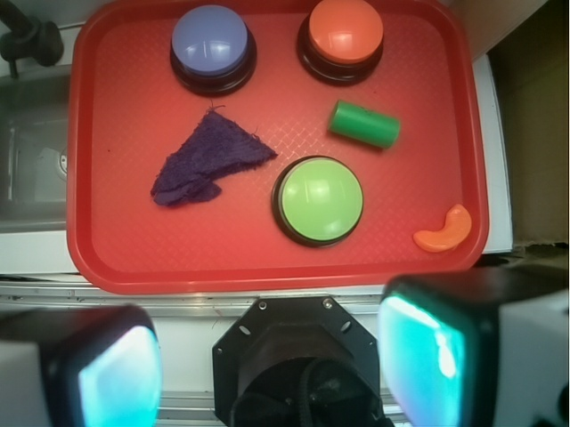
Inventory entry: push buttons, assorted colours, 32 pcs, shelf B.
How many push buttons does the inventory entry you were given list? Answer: 32 pcs
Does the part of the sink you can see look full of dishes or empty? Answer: The part of the sink I can see looks empty.
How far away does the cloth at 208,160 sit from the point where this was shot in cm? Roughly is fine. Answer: about 28 cm
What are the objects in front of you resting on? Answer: They are resting on a red plastic tray with rounded corners.
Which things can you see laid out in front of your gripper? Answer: I can see a blue, an orange and a green round button, a dark purple cloth, a green cylinder and a curved orange piece.
